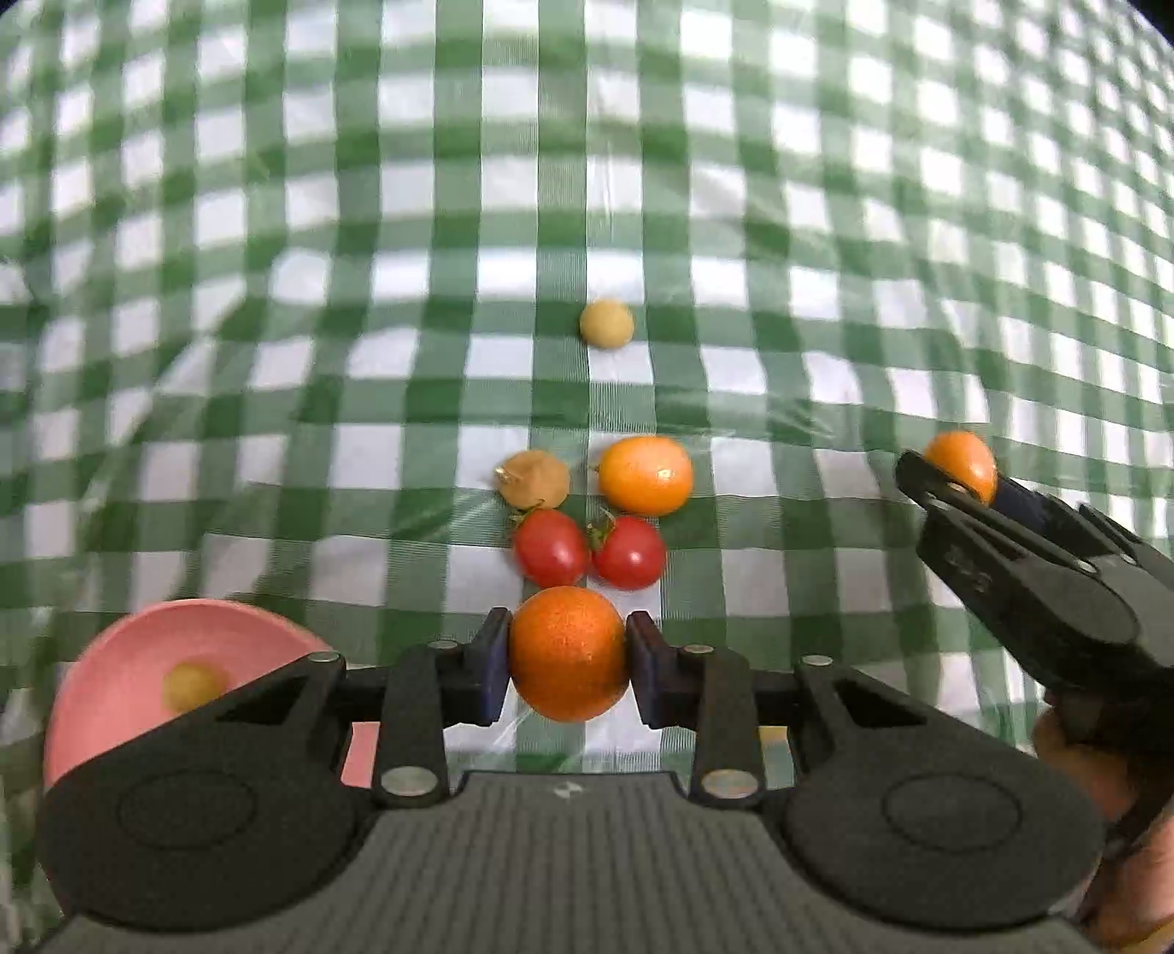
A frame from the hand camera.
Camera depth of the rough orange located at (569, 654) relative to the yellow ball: closer.
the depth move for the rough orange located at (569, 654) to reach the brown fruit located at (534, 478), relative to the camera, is farther
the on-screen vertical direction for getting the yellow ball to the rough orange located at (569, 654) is down
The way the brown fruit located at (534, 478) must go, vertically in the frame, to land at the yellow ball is up.
